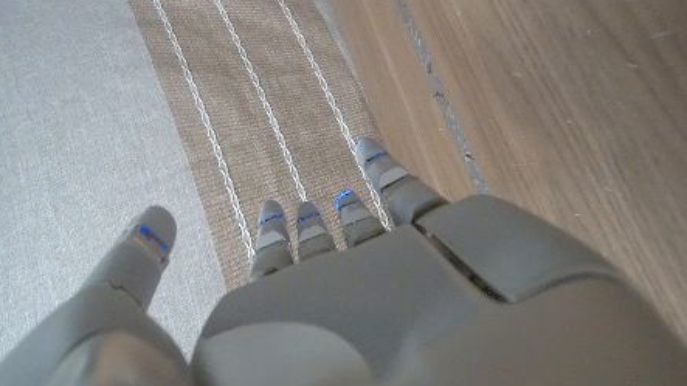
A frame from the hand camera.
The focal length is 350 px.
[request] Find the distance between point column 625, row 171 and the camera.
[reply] Around 17.3 centimetres
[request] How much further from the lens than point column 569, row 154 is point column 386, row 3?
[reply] Around 16.9 centimetres
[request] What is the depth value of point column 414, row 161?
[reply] Around 45.3 centimetres
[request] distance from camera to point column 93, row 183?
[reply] Around 55.3 centimetres
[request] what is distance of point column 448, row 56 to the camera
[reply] Around 28.6 centimetres
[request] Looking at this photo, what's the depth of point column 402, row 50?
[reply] Around 37.0 centimetres
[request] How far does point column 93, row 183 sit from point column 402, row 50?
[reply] Around 53.8 centimetres
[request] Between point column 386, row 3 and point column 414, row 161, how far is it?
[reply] Around 17.8 centimetres
